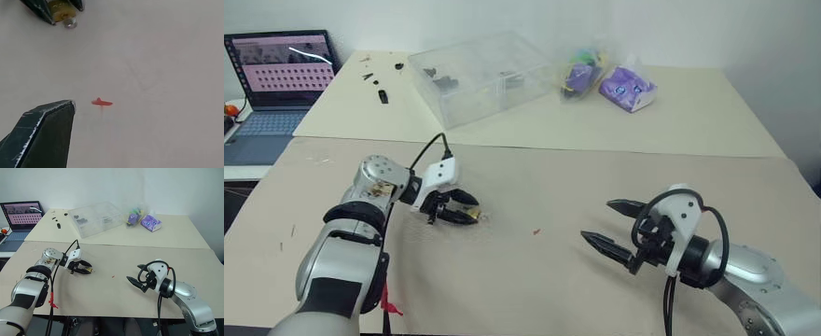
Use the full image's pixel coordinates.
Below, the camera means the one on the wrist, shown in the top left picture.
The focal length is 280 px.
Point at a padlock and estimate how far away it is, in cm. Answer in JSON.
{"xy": [59, 7], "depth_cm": 28.2}
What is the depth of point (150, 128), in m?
0.197
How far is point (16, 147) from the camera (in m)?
0.064
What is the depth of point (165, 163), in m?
0.177
